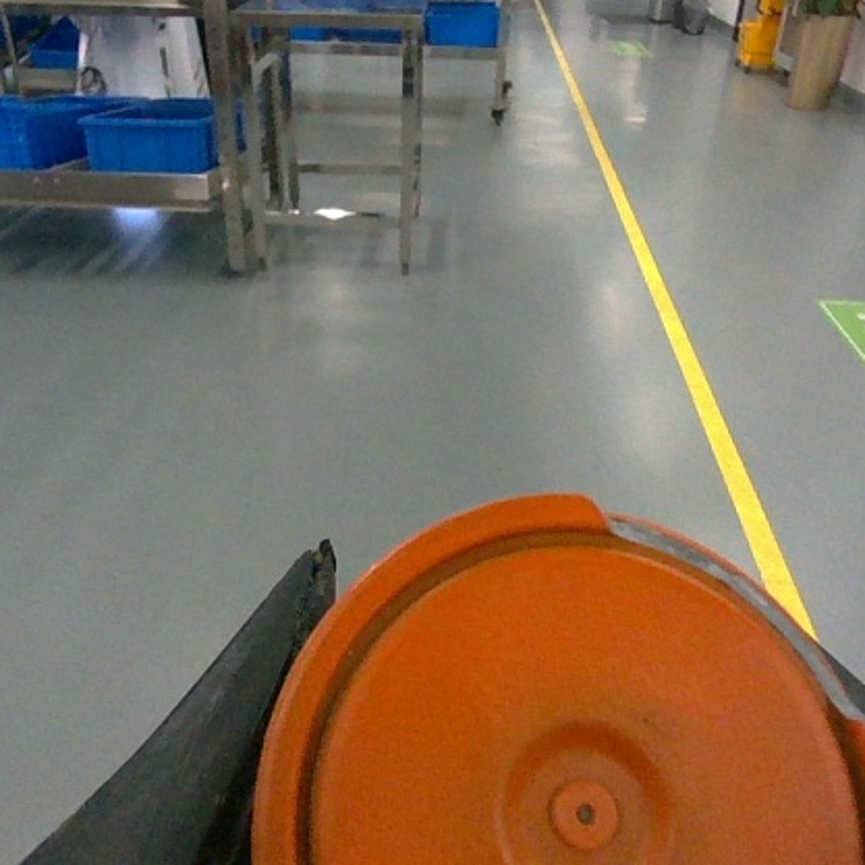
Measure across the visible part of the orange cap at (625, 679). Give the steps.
Real size ≈ 4.4 cm
Edges: (287, 679), (839, 679)
Size in the image = 839 − 287 = 552 px
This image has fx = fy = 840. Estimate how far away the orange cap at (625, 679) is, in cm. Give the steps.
Distance = focal length × real size ÷ size in the image = 840 × 4.4 ÷ 552 = 6.7 cm
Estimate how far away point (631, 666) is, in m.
0.066
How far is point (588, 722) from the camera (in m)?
0.064
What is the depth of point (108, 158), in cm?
238.9
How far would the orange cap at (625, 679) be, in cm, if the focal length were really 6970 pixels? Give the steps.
Distance = focal length × real size ÷ size in the image = 6970 × 4.4 ÷ 552 = 55.6 cm
